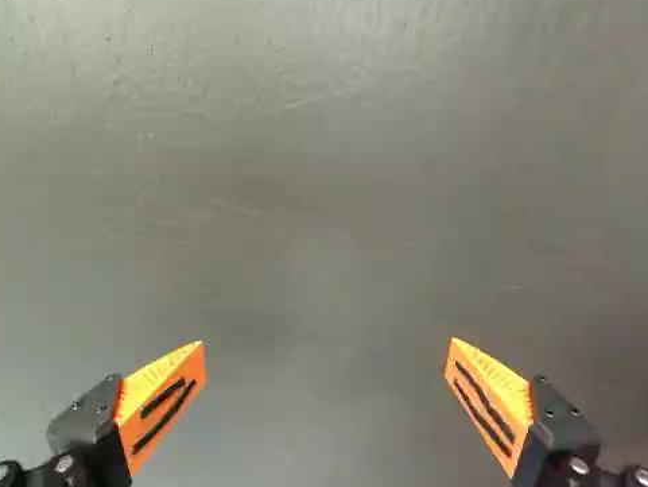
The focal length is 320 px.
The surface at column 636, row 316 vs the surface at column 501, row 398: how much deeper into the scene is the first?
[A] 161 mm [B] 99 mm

A

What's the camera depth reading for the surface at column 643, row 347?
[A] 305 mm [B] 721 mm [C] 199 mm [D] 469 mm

A

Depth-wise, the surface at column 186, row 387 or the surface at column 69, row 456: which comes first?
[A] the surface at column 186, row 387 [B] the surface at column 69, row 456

B

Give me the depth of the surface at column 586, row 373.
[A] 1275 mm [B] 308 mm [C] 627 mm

B

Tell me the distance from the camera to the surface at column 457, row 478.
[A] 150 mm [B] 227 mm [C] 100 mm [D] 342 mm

D

